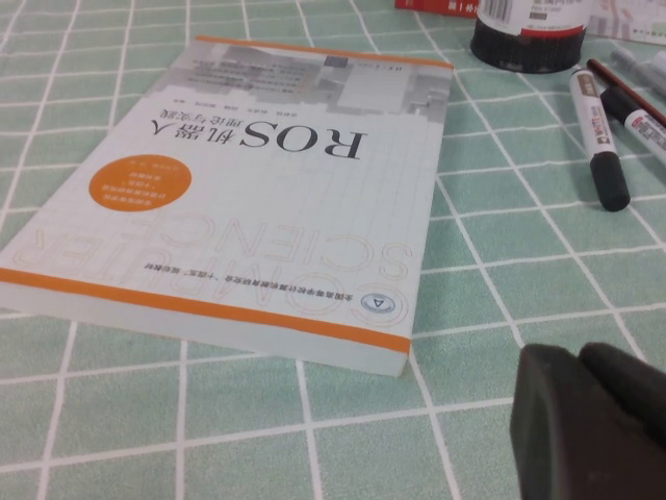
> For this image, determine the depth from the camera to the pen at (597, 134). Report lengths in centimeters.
37.9 cm.
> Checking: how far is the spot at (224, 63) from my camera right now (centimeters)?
44.1 cm.
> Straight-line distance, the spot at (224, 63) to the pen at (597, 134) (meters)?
0.249 m.
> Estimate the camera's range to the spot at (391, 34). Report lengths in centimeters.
52.4 cm.
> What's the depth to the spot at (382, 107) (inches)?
15.6 in.
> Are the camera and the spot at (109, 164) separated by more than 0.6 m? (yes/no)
No.
